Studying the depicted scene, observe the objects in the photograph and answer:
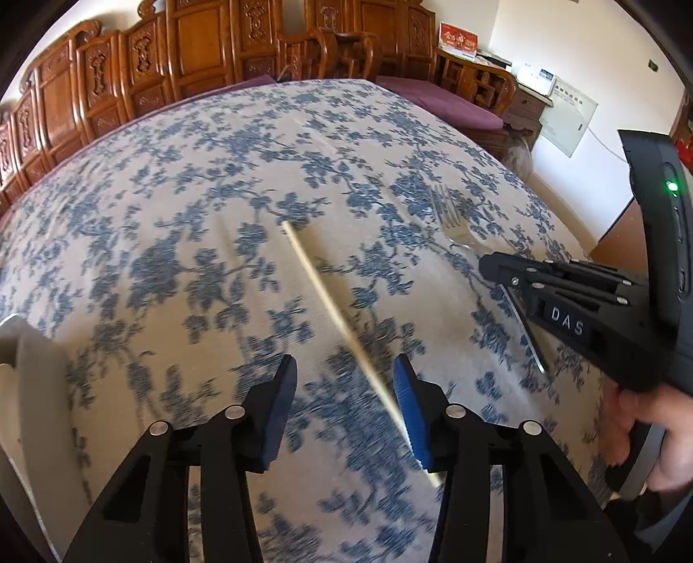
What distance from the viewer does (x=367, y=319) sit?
155 millimetres

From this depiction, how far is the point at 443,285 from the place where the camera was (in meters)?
0.174

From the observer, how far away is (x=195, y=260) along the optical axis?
166mm

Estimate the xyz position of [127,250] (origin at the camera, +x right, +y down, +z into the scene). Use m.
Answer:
(-0.183, -0.037, 0.165)

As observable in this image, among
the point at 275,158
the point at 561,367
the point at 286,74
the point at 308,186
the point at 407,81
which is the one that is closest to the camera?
the point at 561,367

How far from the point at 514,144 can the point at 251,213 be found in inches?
63.68

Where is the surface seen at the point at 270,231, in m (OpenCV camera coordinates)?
(-0.055, -0.046, 0.185)

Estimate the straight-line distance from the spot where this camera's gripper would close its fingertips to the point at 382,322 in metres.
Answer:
0.038

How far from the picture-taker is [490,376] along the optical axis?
14.1 cm

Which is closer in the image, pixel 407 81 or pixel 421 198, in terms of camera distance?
pixel 421 198

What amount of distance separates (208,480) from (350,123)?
1.253ft

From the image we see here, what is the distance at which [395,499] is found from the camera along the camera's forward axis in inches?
4.04

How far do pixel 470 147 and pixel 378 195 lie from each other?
22.2 cm

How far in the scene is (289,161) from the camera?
0.783 feet

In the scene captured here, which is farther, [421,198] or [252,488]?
[421,198]

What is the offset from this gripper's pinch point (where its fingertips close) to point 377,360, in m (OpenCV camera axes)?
(0.017, 0.001, 0.012)

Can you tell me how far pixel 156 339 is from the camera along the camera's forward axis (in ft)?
0.436

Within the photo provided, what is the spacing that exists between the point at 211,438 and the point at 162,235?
183mm

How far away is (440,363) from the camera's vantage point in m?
0.144

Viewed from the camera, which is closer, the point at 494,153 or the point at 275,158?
the point at 275,158

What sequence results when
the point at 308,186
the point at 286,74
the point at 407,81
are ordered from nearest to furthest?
the point at 308,186, the point at 286,74, the point at 407,81

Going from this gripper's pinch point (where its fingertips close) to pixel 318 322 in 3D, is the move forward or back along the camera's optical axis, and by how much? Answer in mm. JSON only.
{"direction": "forward", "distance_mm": 20}

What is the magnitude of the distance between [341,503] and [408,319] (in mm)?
111

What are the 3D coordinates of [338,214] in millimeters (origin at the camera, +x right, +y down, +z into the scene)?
(-6, -63, 201)

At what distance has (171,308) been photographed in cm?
14.5

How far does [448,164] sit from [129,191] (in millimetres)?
372

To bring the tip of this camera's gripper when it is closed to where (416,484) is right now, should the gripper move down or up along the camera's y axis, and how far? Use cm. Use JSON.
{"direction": "down", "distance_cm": 6.2}
